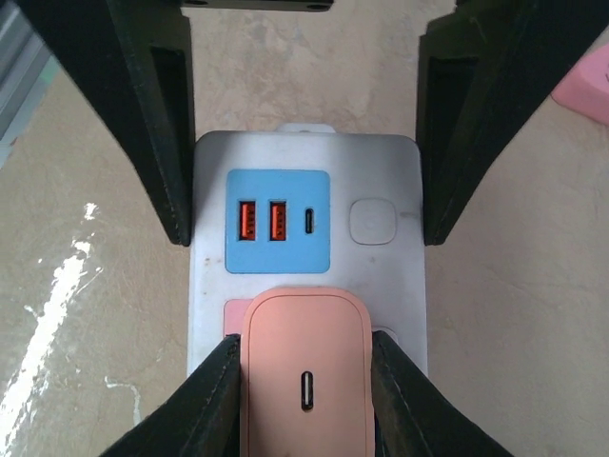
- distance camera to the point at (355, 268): 12.1 cm
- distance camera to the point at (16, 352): 17.9 cm
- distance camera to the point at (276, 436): 7.4 cm
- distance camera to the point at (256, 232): 12.1 cm
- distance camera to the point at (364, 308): 7.9 cm
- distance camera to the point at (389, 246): 12.3 cm
